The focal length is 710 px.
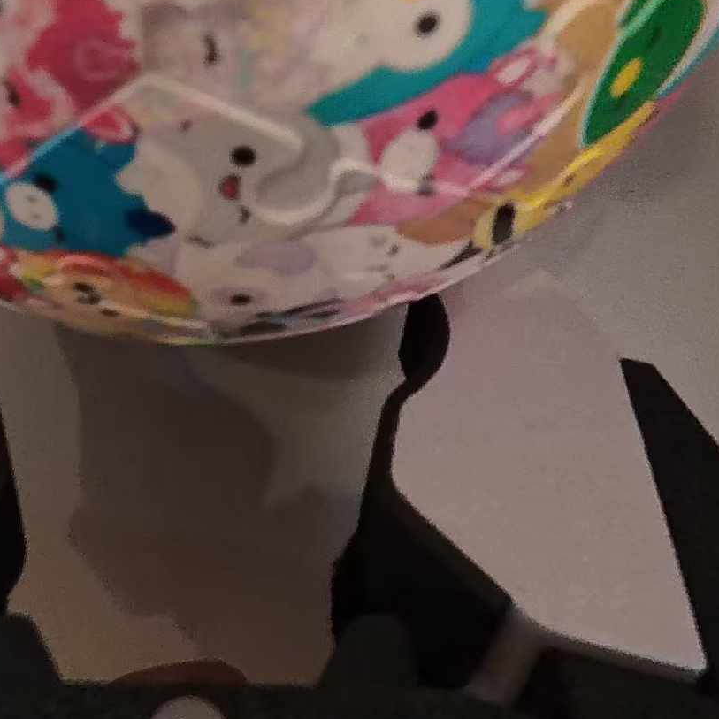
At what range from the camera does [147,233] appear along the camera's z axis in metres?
0.053

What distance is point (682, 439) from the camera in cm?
8.9

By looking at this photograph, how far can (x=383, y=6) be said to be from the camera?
4.3cm

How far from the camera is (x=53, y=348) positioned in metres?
0.170

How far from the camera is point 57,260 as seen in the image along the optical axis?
0.056 metres
